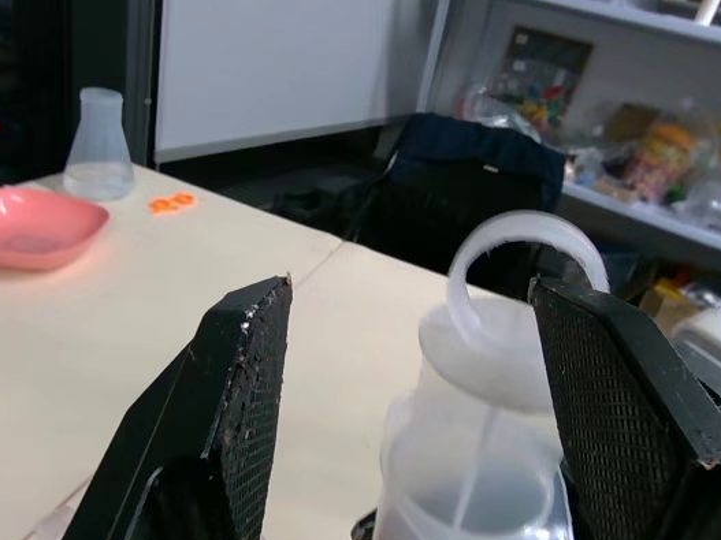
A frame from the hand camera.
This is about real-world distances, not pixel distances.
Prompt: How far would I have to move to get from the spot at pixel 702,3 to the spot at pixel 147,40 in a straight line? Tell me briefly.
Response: About 1319 mm, straight-line.

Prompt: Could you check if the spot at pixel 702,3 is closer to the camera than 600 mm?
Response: no

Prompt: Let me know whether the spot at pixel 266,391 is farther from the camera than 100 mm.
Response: no

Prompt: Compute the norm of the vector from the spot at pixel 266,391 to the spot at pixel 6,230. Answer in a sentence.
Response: I get 618 mm.

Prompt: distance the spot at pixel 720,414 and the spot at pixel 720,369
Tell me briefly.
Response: Approximately 105 mm.

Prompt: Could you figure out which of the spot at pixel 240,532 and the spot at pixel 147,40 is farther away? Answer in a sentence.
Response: The spot at pixel 147,40 sits farther back.

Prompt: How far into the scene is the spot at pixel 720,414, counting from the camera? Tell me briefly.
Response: Looks like 63 mm.

